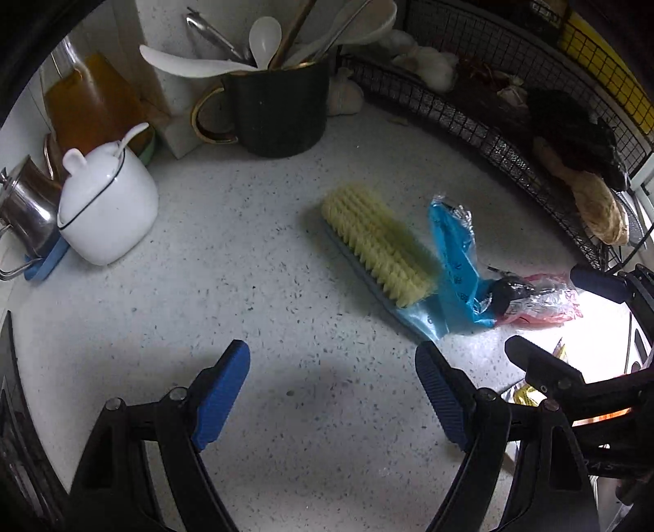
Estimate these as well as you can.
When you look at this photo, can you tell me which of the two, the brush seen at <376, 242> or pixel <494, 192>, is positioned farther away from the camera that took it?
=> Probably pixel <494, 192>.
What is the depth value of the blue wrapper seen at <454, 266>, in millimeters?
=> Estimated at 122 mm.
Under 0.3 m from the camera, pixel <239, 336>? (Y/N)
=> Y
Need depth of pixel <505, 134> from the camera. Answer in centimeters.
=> I'd estimate 16.0 cm.
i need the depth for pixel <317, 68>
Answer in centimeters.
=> That's 13.7 cm.
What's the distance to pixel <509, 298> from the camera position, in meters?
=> I'd say 0.134 m.
